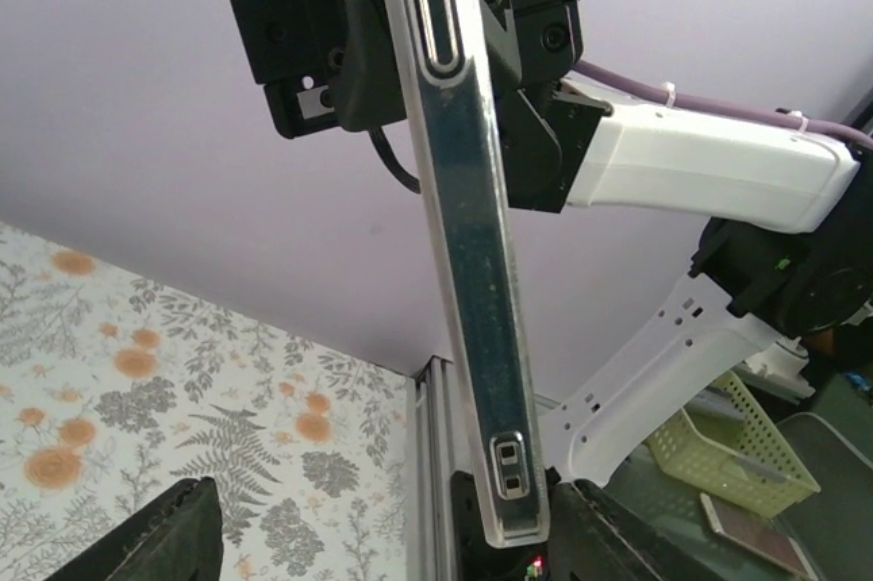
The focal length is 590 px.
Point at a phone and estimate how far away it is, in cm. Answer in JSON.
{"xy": [737, 524], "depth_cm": 79.6}
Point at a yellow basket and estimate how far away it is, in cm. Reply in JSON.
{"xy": [757, 476], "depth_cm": 80.3}
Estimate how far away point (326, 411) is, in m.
0.661
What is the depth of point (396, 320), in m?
0.811
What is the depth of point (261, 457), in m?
0.568
